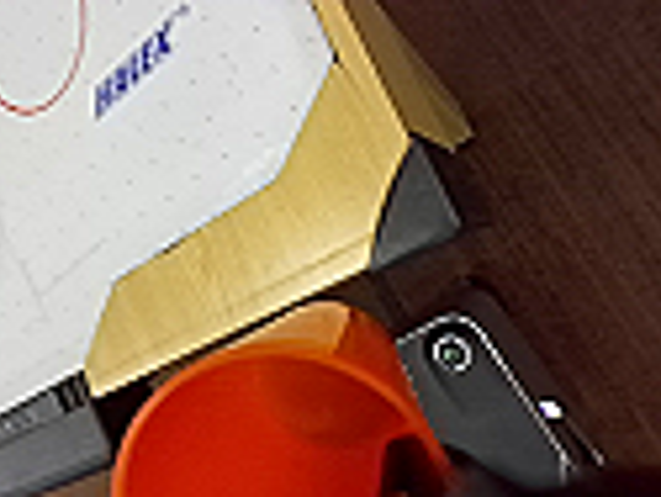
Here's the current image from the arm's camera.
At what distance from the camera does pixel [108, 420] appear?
About 33.7 centimeters
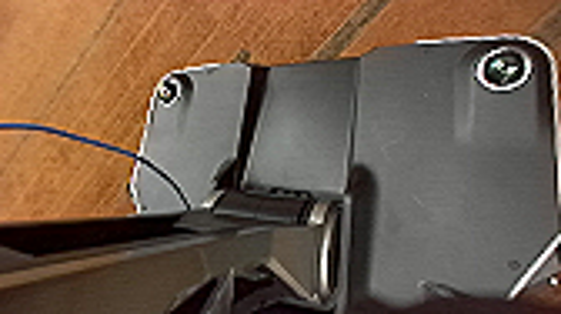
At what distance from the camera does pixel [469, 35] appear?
About 63.2 centimeters
